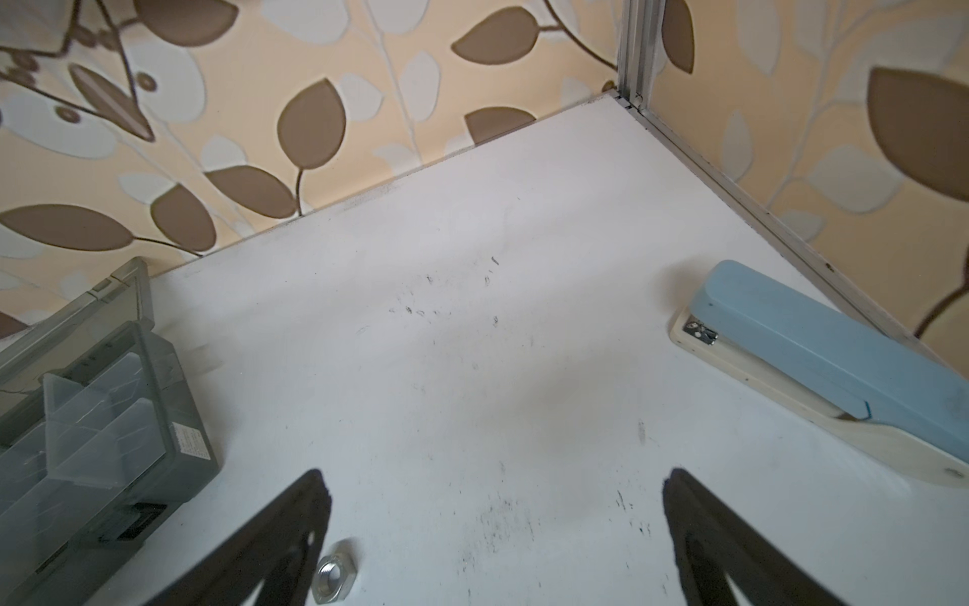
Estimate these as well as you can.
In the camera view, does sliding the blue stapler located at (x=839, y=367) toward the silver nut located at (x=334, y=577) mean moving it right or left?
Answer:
left
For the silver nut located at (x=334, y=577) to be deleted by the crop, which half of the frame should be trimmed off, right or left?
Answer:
left
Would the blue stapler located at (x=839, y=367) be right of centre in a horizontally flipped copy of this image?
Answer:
no
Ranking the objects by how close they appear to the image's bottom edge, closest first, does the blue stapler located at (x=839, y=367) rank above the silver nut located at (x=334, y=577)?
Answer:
no
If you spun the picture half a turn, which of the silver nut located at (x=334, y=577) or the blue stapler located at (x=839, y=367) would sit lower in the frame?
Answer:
the blue stapler
